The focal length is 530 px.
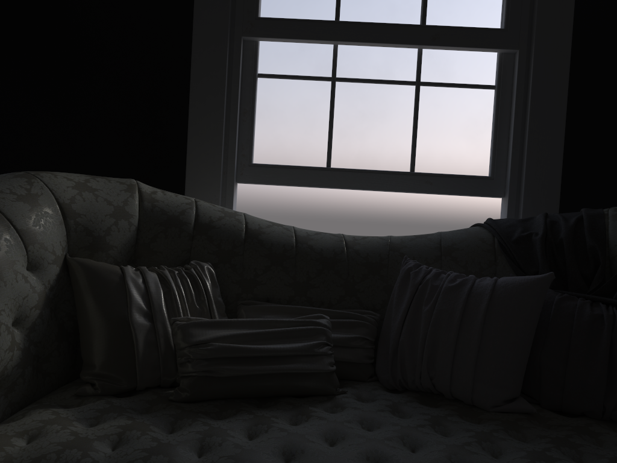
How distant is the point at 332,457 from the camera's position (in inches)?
49.8

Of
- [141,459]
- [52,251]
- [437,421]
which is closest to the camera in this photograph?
[141,459]

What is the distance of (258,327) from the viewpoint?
5.67 feet

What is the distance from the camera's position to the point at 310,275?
6.87 feet

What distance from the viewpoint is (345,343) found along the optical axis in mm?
1869

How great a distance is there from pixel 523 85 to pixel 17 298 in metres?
2.37

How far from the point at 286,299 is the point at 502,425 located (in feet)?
2.92

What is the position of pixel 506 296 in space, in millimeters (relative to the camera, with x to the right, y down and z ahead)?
(642, 175, 1732)

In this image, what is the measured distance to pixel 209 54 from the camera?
263 centimetres

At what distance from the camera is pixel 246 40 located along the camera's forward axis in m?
2.70

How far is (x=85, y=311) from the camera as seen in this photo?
1696 mm

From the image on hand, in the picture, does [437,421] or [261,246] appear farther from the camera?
[261,246]

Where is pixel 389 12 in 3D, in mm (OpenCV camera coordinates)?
(402, -1139, 2650)

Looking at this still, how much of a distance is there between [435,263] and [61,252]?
1.37m

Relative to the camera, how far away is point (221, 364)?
1.58 metres

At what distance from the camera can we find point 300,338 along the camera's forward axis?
172 cm

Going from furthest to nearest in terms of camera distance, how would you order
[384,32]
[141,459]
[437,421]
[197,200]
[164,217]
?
[384,32]
[197,200]
[164,217]
[437,421]
[141,459]

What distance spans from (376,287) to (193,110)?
1301 mm

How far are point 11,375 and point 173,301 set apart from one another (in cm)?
51

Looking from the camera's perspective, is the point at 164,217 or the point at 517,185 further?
the point at 517,185

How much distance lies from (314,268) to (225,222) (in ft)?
1.33

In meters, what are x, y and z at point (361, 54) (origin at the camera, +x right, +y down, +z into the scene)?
(0.27, -0.95, 2.71)
